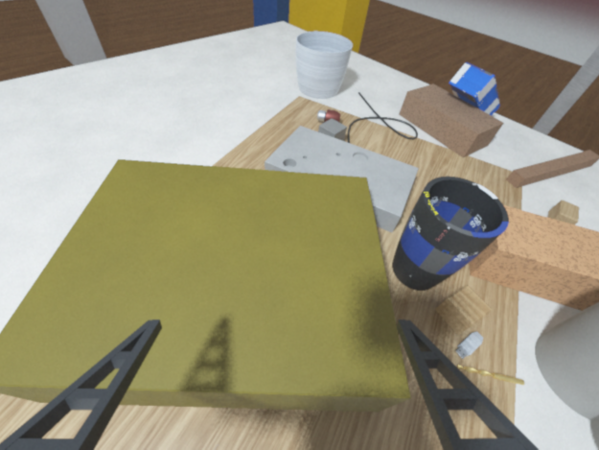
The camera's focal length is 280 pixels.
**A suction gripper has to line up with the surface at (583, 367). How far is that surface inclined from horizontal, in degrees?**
88

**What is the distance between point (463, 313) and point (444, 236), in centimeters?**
8.1

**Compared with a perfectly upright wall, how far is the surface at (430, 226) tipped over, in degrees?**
1

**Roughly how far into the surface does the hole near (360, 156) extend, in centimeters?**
0.4

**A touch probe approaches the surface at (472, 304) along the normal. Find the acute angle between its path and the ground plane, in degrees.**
90

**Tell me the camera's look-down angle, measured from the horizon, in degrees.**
51

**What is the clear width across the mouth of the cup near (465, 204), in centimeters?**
5.6

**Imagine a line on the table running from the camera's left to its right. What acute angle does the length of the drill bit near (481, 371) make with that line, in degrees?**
12

